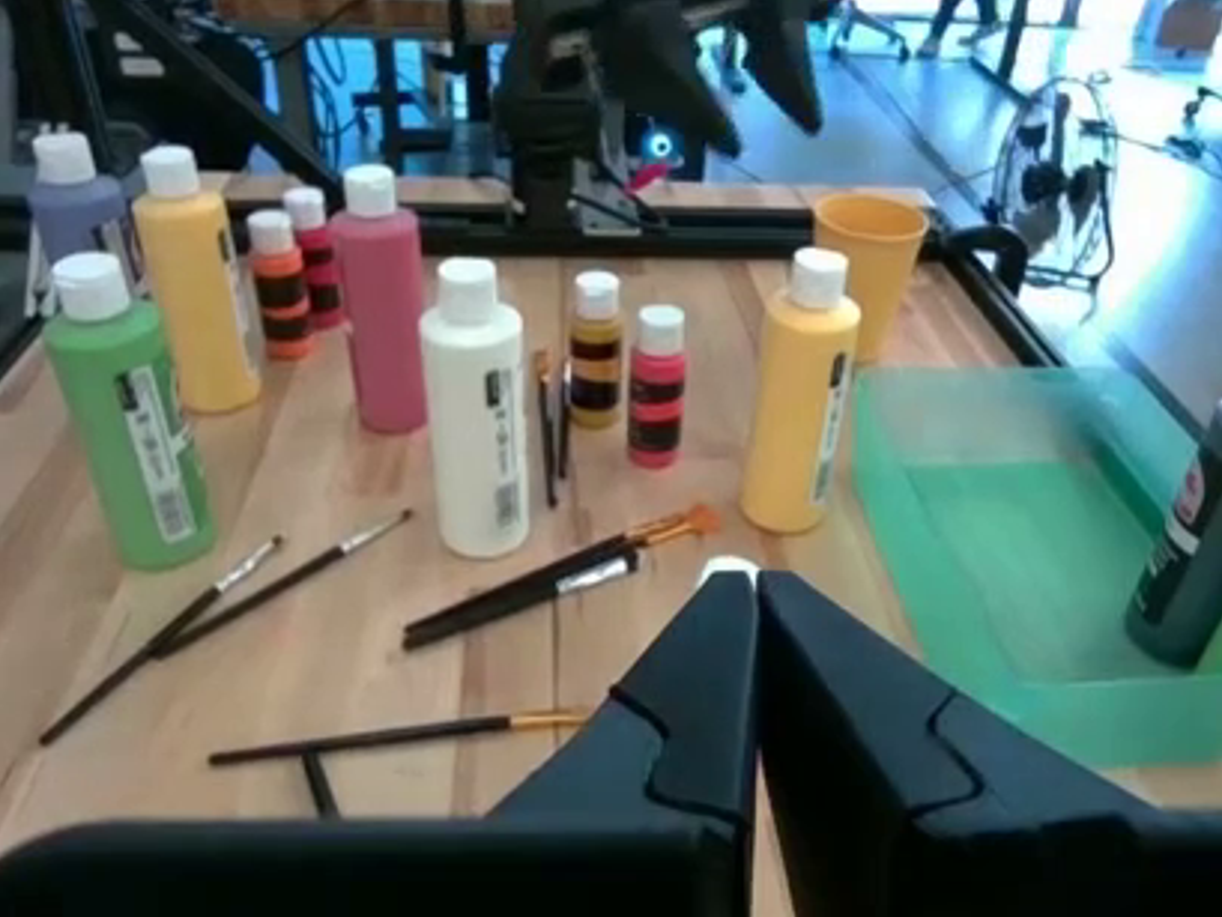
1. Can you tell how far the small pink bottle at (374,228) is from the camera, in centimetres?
~54.0cm
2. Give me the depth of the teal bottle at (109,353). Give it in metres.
~0.431m
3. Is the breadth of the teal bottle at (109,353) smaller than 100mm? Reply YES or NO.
YES
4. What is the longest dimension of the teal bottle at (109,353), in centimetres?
~16.3cm
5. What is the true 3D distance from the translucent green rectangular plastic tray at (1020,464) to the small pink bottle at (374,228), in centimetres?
~42.4cm
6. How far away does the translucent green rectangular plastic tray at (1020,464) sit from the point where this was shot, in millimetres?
~628mm
